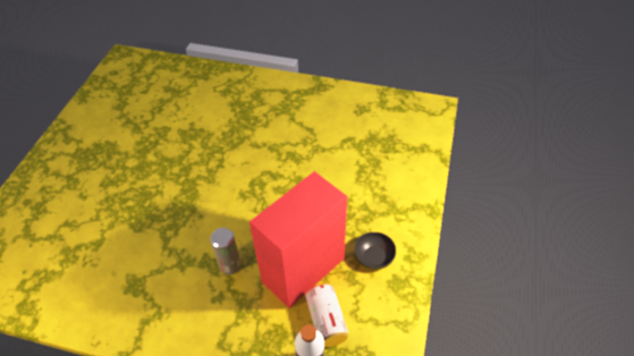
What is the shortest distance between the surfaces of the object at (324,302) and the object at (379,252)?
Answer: roughly 4 in
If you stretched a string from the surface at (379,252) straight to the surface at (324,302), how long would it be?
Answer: roughly 9 in
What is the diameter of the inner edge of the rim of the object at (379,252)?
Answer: roughly 4 in
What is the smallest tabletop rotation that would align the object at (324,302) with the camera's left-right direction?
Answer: roughly 74°
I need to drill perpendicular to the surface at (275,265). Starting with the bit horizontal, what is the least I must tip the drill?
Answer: roughly 0°
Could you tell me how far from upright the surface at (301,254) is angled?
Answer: roughly 0°
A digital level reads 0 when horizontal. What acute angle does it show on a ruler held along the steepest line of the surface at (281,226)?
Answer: roughly 0°
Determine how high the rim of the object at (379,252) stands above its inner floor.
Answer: roughly 1 in
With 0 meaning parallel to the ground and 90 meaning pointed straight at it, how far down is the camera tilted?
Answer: roughly 51°
